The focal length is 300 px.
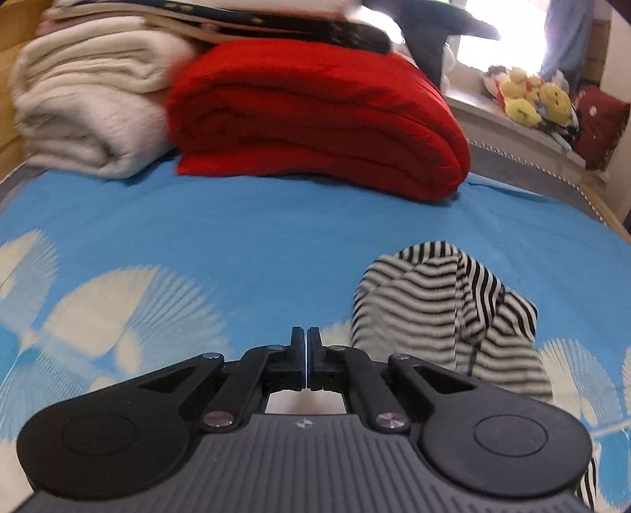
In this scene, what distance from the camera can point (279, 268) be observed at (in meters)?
0.379

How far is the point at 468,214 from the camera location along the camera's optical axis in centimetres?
52.6

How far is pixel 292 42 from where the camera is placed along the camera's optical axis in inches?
15.33

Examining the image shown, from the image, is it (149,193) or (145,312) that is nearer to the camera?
(145,312)

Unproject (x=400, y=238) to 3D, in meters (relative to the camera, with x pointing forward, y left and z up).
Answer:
(0.446, -0.146, 0.038)

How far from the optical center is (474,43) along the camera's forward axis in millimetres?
1151

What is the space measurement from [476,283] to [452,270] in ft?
0.130

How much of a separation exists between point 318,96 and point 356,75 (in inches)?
2.62

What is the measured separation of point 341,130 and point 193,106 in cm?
24.1

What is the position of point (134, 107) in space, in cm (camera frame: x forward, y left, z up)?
(41.6, 32.1, 28.8)

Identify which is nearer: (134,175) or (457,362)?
(457,362)

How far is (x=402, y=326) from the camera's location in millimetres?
328

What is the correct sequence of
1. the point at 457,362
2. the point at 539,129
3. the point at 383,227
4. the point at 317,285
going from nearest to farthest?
the point at 457,362
the point at 317,285
the point at 383,227
the point at 539,129

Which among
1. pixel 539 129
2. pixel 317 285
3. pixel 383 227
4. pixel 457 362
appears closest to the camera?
pixel 457 362

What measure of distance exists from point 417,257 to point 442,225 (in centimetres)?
13.5

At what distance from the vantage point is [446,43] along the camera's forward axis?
44.3 cm

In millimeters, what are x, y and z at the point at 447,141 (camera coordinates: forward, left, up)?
(427, -238, 207)

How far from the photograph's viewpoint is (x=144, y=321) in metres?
0.296

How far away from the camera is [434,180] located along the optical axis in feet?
1.565

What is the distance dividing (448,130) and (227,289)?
16.50 inches

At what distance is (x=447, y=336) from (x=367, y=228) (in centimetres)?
21.2

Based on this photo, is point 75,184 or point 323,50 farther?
point 75,184

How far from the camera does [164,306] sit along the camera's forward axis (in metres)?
0.316
